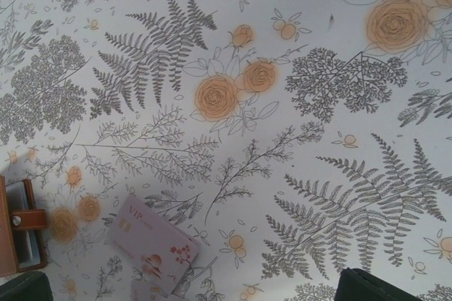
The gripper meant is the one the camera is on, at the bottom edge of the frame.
Along the tool axis, the card holder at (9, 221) sits beyond the tool tip by 19.3 centimeters.
